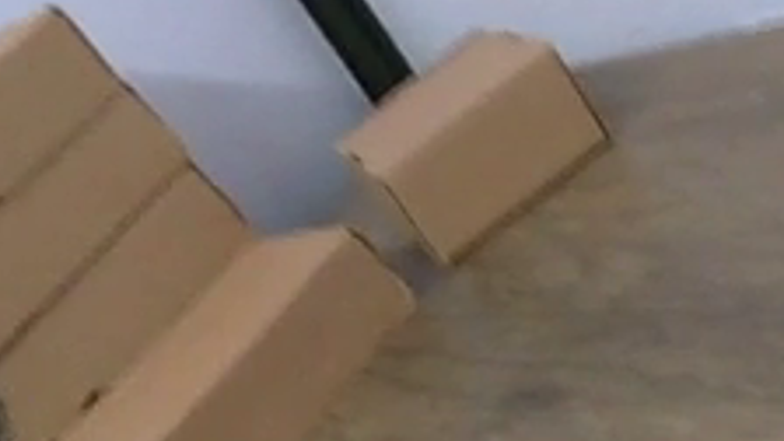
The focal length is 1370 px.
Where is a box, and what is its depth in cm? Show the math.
Location: (463, 145)
Edges: (391, 204), (564, 67)
Span in pixels = √((564 − 391)² + (204 − 67)²) = 221 px
Real span ≈ 11.2 cm
Depth = focal length × real span / span in pixels = 1370 × 11.2 / 221 = 69.4 cm
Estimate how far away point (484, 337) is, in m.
0.628
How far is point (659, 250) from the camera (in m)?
0.599
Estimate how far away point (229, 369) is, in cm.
63.5
